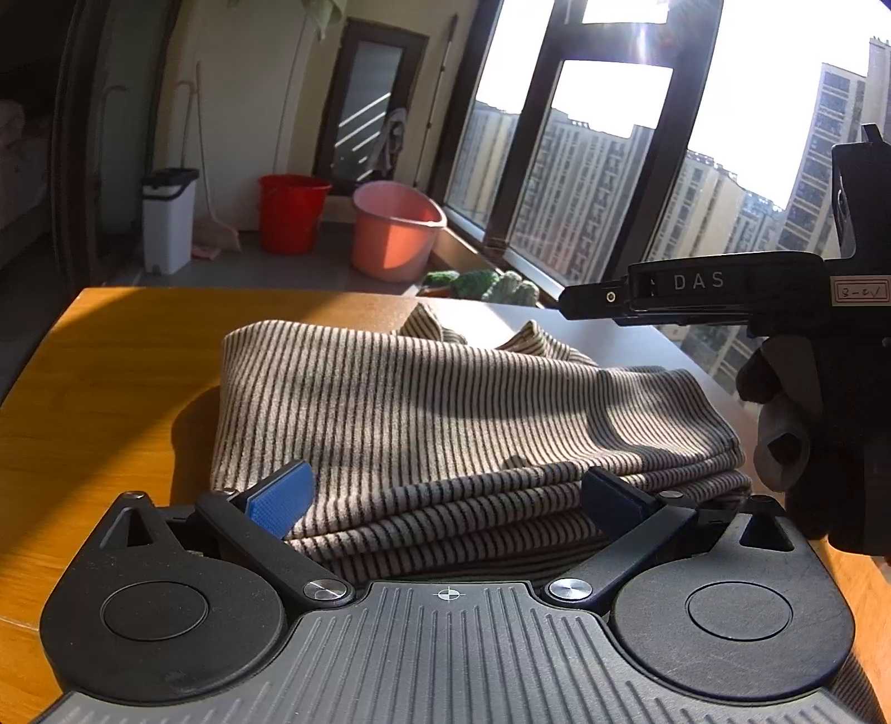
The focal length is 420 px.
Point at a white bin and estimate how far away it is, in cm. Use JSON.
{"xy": [168, 189], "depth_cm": 112.5}
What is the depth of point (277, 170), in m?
1.715
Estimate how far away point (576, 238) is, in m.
1.325
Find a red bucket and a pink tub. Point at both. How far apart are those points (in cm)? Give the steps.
Red bucket: pixel (292, 202), depth ≈ 156.9 cm
Pink tub: pixel (397, 222), depth ≈ 154.2 cm
Difference in the image plane ≈ 47.8 cm
Depth difference = 156.9 - 154.2 = 2.7 cm
Distance = √(difference in the image plane² + depth difference²) = √(47.8² + 2.7²) = 47.9 cm
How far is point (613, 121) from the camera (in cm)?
109.9
